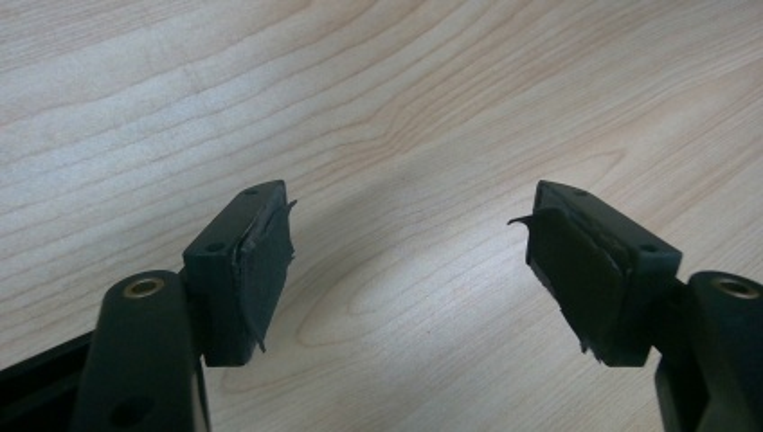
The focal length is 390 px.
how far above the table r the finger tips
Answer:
The fingertips are 4.6 cm off the table.
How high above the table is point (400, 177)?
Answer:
Measured up from the table, point (400, 177) is at 0.0 cm.
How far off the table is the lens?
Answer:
The lens's height over the table is 15.2 cm.
